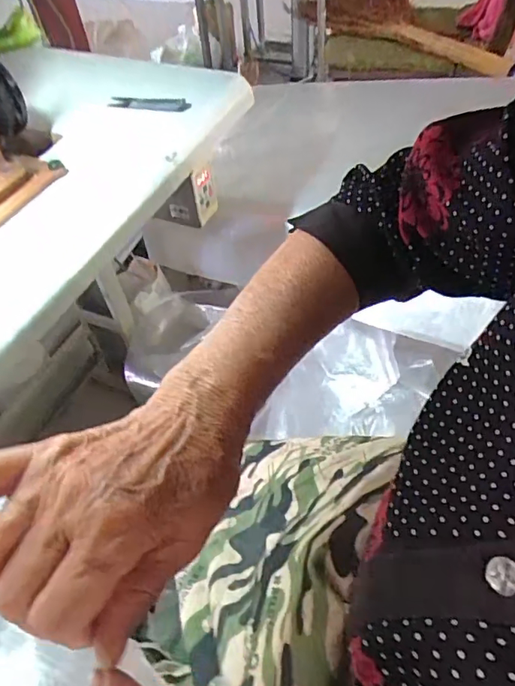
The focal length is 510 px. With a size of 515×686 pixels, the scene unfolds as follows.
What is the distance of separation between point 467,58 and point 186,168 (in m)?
1.050

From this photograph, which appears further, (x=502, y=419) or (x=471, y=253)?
(x=471, y=253)

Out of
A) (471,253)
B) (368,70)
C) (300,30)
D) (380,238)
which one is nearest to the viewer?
(471,253)

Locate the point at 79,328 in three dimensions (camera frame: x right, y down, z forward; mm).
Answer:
(-368, -30, 1066)

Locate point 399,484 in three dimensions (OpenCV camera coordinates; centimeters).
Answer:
(7.1, 7.1, 25.6)

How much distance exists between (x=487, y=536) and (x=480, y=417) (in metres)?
0.066

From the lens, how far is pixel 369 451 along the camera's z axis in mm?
470

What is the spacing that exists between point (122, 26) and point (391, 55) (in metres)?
1.012

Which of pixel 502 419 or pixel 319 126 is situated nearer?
pixel 502 419

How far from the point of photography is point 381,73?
1.309 m

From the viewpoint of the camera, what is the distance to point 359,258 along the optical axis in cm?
32.9

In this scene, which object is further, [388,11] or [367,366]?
[388,11]

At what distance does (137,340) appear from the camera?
1018 millimetres

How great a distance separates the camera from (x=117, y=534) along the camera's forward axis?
0.653 ft

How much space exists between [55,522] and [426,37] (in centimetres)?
149.9

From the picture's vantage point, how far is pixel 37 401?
105.1 cm

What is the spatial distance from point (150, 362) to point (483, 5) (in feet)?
3.694

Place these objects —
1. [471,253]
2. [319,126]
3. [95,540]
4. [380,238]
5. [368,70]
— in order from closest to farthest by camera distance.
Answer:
[95,540] < [471,253] < [380,238] < [319,126] < [368,70]

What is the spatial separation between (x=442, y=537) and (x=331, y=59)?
4.601ft

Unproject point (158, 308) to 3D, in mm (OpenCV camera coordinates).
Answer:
(-207, -72, 1072)

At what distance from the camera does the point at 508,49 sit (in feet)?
3.831

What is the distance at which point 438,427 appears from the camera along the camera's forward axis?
26.6cm

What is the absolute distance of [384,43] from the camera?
1340mm
